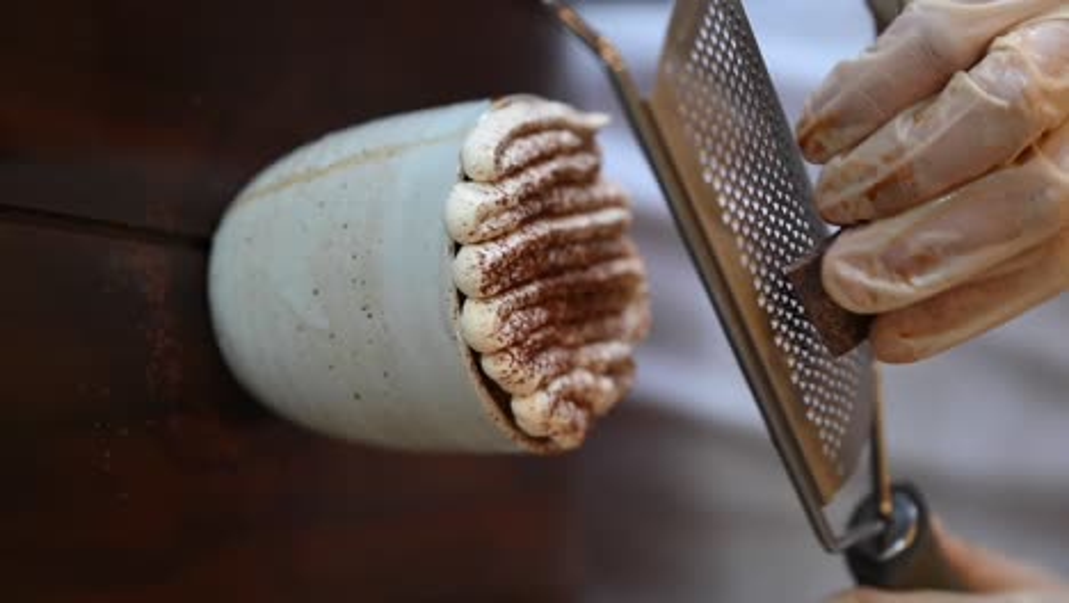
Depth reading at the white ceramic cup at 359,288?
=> Roughly 35.9 cm from the viewpoint.
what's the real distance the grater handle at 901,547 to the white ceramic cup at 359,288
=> ~15.9 cm
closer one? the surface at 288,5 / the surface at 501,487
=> The surface at 288,5 is nearer.
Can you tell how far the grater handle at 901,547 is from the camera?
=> 41.1 cm or so.
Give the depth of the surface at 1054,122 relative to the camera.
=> Maybe 33.3 cm.
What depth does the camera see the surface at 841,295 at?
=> 34.6 cm or so.
